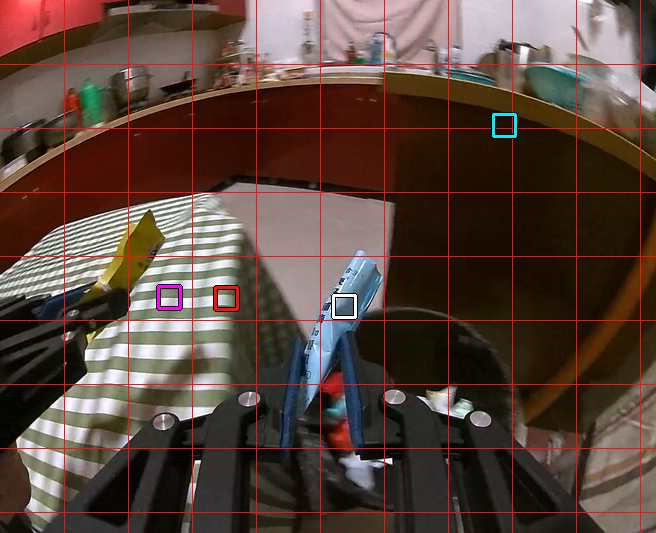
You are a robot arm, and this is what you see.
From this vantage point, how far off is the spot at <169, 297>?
The spot at <169, 297> sits about 24.4 cm away.
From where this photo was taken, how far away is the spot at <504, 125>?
Maybe 34.5 cm.
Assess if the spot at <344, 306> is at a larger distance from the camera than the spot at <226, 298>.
No
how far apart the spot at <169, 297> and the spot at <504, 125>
That's roughly 51.5 cm.
